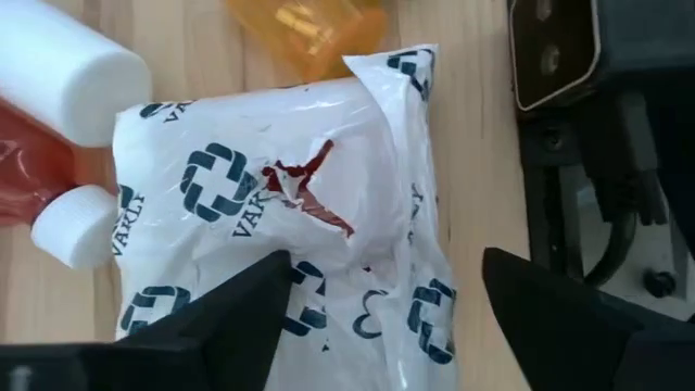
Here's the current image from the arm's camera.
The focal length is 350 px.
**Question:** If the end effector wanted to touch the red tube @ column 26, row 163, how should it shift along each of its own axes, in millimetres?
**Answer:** Measured from the fingertips in the end effector's frame, the red tube @ column 26, row 163 lies 123 millimetres left, 26 millimetres up and 22 millimetres forward.

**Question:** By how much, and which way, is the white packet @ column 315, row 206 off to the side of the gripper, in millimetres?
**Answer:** About 19 millimetres left.

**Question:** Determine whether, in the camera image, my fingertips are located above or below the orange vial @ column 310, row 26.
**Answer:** The fingertips appear below the orange vial @ column 310, row 26 in the camera image.

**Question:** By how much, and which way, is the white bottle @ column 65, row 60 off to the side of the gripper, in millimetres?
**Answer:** About 96 millimetres left.

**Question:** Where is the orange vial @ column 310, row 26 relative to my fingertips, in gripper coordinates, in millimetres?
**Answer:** Move 23 millimetres left, 69 millimetres up and 25 millimetres forward.

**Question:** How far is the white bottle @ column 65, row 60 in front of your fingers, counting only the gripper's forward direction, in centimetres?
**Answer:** 1.6 centimetres from the fingertips.

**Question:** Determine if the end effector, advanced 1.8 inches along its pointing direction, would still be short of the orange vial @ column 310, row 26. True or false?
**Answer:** False.

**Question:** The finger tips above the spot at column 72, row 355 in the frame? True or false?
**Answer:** True.

